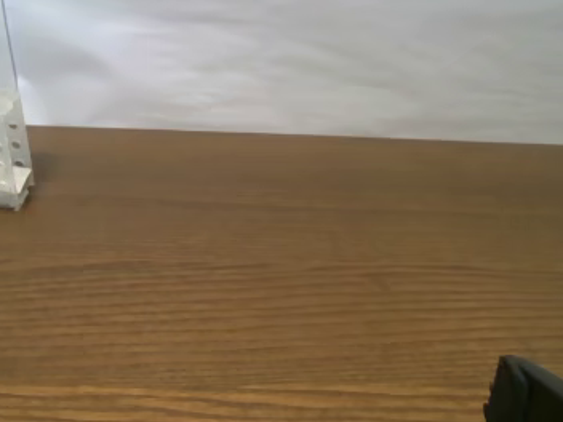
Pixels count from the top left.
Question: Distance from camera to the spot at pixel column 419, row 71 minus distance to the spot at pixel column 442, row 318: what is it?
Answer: 24.4 centimetres.

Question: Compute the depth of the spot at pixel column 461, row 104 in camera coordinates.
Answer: 65.9 centimetres.

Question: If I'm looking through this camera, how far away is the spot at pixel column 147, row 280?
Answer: 38.1 centimetres.

